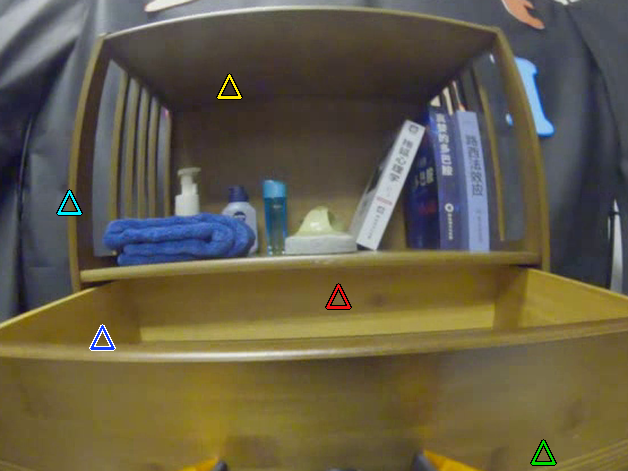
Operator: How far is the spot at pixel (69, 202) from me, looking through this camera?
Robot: Roughly 35.9 cm from the viewpoint.
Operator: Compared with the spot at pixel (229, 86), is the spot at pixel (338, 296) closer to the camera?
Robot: Yes
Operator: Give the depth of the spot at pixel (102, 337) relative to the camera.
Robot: About 34.6 cm.
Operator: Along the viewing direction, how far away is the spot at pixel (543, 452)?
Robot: That's 12.9 cm.
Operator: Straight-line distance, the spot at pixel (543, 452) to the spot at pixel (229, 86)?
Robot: Just about 75.7 cm.
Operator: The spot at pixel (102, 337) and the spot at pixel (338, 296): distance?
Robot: Somewhere around 29.4 cm.
